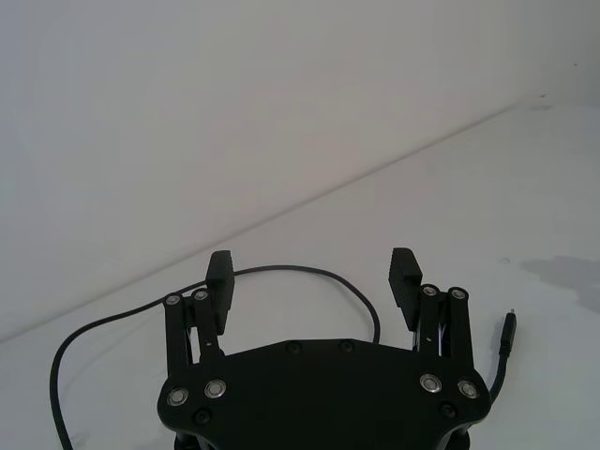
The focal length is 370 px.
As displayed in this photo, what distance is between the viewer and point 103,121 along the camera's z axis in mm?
354

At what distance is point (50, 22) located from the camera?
30.7 cm

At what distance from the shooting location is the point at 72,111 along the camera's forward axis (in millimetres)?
337

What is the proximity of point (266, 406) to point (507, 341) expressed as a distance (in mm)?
227

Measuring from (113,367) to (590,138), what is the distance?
62.5 cm

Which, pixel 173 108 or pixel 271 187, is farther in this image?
pixel 271 187

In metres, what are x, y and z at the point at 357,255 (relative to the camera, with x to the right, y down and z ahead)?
(0.065, 0.032, 0.408)

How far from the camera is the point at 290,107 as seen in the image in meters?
0.469

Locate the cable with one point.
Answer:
[103,320]

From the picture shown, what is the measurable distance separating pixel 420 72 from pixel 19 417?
632 mm

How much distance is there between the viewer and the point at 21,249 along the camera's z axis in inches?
13.94

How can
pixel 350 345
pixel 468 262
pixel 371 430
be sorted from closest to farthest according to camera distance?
pixel 371 430 < pixel 350 345 < pixel 468 262

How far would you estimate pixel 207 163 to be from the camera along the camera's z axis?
1.412ft

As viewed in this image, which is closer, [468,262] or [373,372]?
[373,372]

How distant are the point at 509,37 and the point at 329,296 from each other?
0.577m

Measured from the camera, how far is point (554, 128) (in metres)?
0.542

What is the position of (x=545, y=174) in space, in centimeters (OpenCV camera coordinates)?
(29.7, -6.3, 44.1)

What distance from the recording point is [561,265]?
0.312 m
